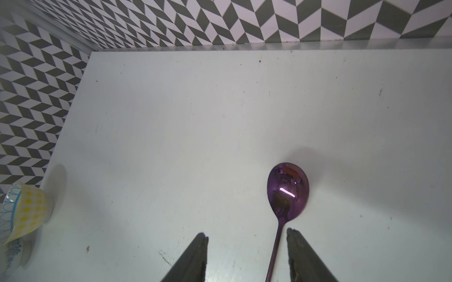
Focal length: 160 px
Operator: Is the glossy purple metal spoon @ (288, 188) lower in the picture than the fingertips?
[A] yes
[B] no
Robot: [B] no
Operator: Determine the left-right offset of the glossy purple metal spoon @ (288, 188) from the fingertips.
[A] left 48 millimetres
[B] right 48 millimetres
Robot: [B] right 48 millimetres
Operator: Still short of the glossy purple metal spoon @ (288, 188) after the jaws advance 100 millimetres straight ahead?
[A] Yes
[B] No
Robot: [B] No
